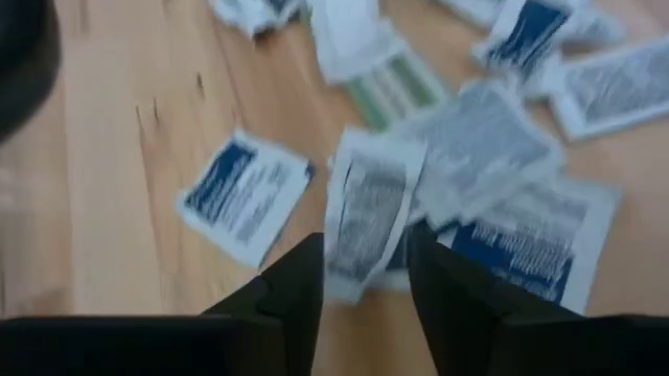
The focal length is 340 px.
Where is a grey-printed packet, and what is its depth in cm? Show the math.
Location: (364, 213)
Edge pixels: (343, 302), (384, 136)
Size in the image = sqrt((384 - 343)**2 + (302 - 136)**2) = 171 px
Physical size ~ 6.6 cm
Depth = focal length * physical size / size in the image = 340 * 6.6 / 171 = 13.1 cm
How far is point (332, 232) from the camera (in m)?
0.129
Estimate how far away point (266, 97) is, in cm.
15.8
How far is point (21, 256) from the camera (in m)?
0.165
